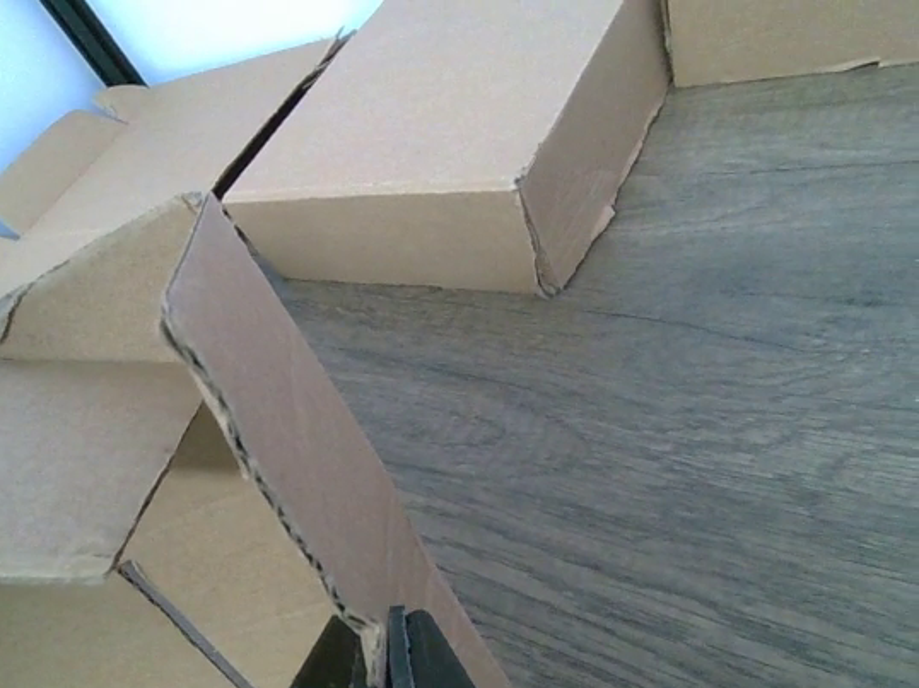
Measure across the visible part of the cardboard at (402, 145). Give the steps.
Actual size ≈ 20.2 cm
Edge pixels: (265, 145), (639, 145)
Apparent size = 639 − 265 = 374 px
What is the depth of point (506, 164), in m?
0.271
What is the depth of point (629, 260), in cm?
29.5
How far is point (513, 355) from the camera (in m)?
0.293
